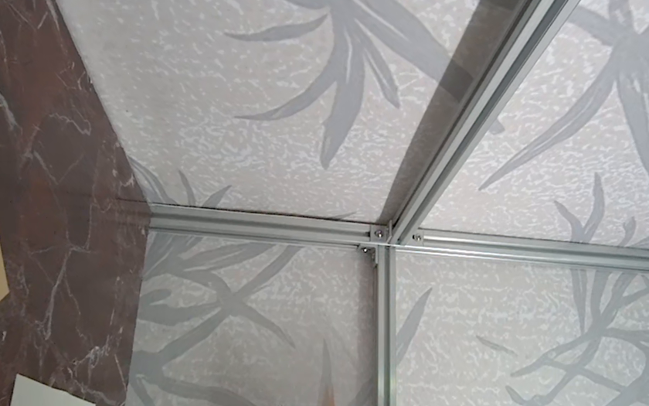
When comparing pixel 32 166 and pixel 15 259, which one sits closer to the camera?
pixel 15 259

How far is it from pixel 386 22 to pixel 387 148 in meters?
0.202

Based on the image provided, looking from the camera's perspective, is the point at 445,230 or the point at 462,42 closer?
the point at 462,42

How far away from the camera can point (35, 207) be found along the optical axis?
403 mm

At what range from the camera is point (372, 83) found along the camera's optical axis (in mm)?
580

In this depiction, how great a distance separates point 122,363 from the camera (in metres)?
0.637

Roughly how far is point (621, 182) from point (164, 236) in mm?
681

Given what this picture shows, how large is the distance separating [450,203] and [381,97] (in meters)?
0.262

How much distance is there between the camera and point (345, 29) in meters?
0.517

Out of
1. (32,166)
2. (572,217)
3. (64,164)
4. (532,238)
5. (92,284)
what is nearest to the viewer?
(32,166)

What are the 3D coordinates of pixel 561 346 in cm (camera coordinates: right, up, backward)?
(40.4, -22.9, -84.9)

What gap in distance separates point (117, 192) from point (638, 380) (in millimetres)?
857

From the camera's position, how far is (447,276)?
0.876 metres

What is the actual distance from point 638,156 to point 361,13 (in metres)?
0.416

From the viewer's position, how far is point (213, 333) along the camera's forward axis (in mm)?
792

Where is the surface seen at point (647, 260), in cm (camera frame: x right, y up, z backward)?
(57.7, -9.8, -91.1)

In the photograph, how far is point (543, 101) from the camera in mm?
590

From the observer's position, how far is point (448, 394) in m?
0.796

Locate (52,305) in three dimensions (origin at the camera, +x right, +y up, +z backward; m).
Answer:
(-0.226, -0.082, -0.430)

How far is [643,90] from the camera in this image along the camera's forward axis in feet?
1.851

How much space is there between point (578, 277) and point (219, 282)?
0.623 meters

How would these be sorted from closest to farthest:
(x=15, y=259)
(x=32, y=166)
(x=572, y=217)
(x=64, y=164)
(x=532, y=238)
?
(x=15, y=259) → (x=32, y=166) → (x=64, y=164) → (x=572, y=217) → (x=532, y=238)

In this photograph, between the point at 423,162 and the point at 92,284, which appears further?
the point at 423,162
